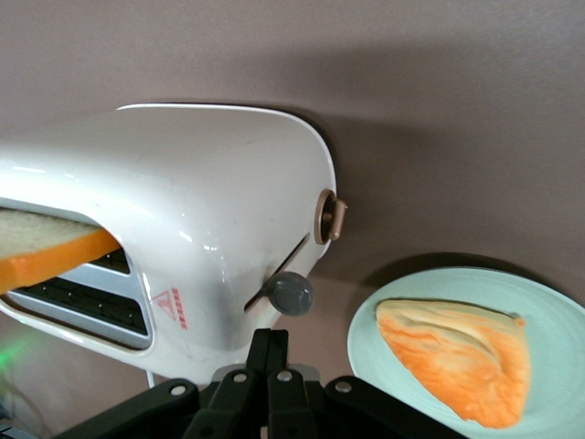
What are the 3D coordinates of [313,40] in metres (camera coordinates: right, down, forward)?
(0.012, -0.126, 0.246)

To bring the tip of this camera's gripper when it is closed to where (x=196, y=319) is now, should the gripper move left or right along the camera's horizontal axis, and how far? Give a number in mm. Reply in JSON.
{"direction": "left", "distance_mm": 36}

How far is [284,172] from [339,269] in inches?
5.56

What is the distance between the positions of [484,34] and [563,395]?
279 millimetres

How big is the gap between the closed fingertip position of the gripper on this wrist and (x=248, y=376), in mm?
44

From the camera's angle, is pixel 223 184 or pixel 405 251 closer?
pixel 223 184

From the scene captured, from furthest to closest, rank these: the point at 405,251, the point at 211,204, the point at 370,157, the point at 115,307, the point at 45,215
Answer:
1. the point at 405,251
2. the point at 370,157
3. the point at 115,307
4. the point at 45,215
5. the point at 211,204

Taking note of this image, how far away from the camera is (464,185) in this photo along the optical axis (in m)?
0.248

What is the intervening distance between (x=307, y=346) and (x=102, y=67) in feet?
1.120

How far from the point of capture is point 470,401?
0.880ft

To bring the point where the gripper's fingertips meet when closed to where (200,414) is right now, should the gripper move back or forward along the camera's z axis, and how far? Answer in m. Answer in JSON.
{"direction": "back", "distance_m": 0.071}

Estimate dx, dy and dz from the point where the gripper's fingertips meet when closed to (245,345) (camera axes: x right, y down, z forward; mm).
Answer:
(-16, 9, 20)

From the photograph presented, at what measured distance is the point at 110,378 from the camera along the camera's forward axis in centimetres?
59.1

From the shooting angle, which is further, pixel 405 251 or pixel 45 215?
pixel 405 251

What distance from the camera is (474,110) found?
0.743 feet

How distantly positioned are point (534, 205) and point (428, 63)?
0.119 meters

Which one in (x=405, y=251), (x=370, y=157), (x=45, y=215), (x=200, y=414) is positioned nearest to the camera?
(x=200, y=414)

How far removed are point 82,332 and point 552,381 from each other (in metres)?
0.350

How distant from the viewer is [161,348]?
18.6cm

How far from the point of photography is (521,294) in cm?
25.7

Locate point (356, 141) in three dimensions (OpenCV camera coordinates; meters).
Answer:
(0.045, -0.059, 0.264)

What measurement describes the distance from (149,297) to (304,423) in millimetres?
118

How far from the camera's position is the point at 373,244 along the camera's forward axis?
29.5cm

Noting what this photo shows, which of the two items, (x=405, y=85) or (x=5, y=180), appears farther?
(x=405, y=85)

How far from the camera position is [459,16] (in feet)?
0.687

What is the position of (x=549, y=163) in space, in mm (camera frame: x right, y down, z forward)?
(162, -36, 223)

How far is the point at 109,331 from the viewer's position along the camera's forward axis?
0.691ft
